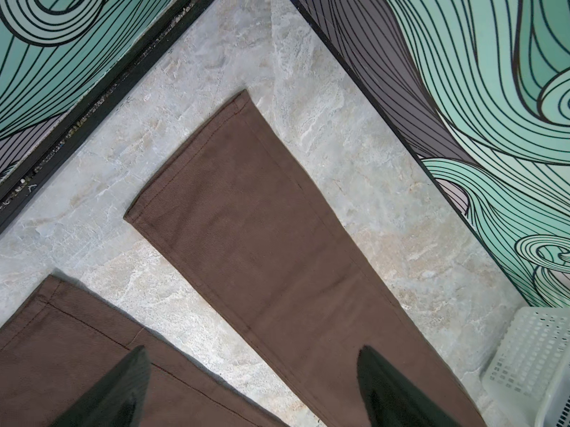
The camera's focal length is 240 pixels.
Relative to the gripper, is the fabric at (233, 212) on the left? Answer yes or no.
Yes.
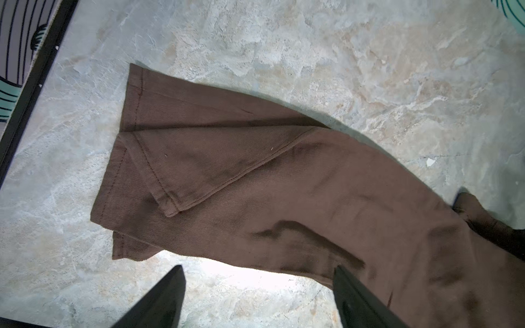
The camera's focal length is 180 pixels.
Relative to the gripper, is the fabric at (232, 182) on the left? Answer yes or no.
Yes.
